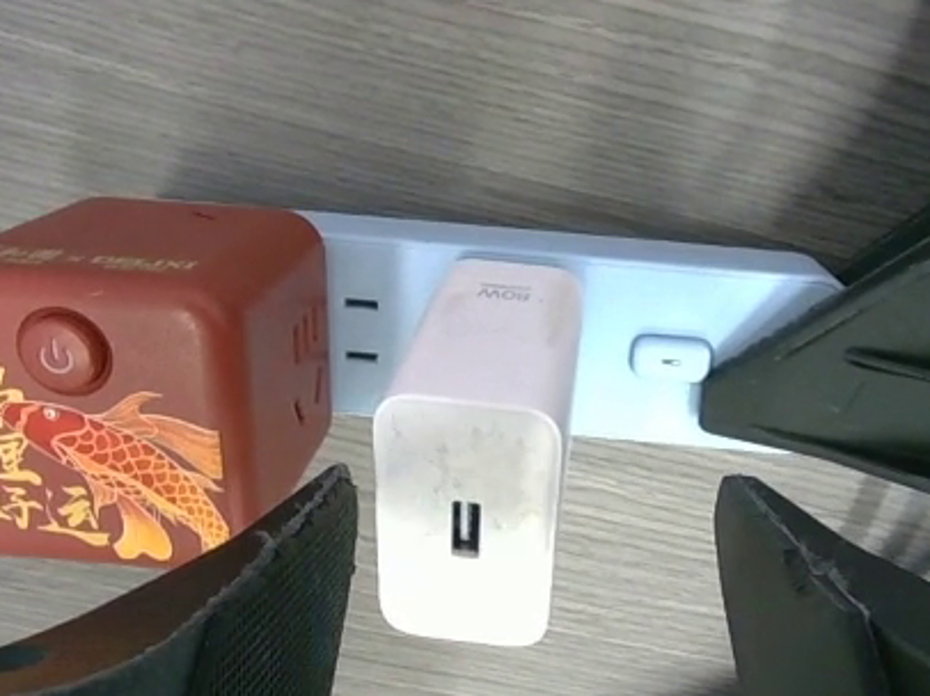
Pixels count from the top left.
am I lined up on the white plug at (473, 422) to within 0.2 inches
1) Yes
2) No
2
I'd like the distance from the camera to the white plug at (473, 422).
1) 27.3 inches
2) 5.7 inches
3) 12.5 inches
2
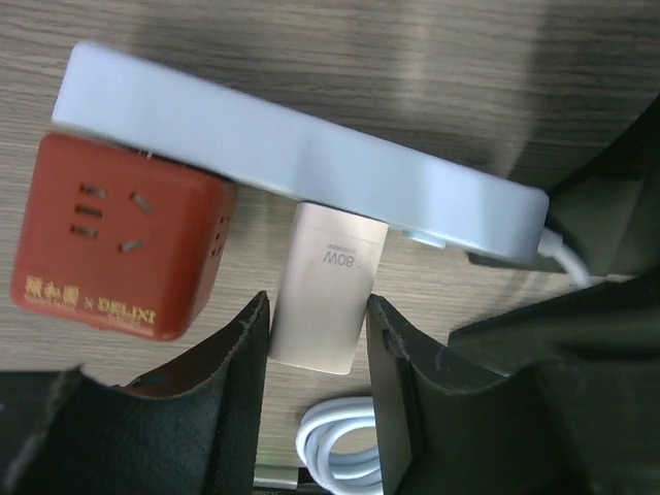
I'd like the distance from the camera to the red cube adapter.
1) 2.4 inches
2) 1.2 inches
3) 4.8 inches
3
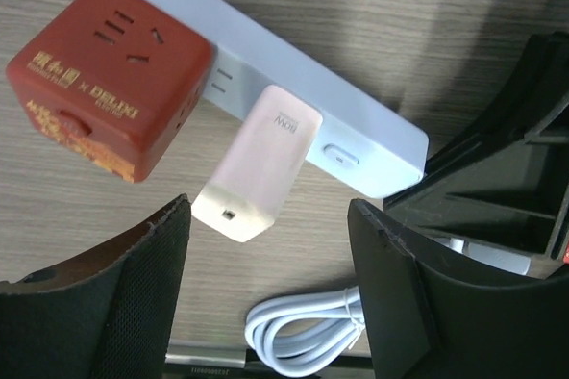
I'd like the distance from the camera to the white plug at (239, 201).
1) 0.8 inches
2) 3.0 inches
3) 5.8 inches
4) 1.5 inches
3
